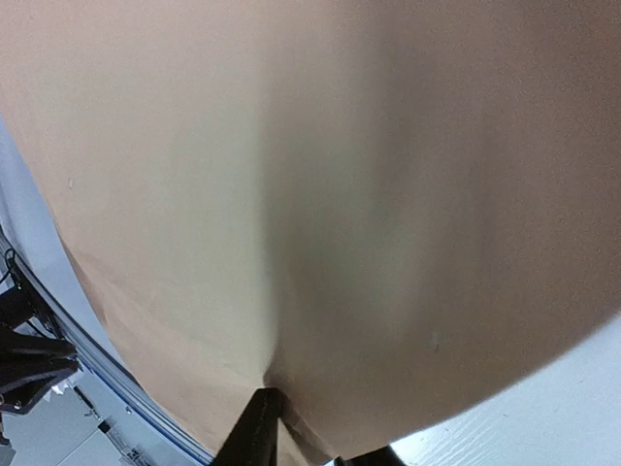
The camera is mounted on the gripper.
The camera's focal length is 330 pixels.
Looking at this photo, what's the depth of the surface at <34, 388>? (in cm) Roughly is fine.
Approximately 16 cm
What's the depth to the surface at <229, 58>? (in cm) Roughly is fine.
Approximately 11 cm
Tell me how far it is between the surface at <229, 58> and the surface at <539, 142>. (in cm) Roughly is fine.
Approximately 11 cm
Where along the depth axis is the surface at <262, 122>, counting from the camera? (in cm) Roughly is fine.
Approximately 11 cm
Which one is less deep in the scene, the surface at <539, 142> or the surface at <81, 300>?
The surface at <539, 142>
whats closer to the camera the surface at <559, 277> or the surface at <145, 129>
The surface at <559, 277>
